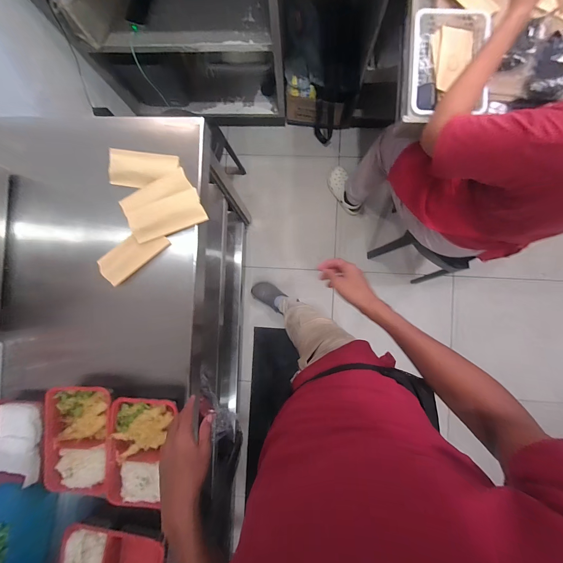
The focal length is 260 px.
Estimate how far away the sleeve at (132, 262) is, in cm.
57.4
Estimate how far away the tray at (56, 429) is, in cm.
55.3
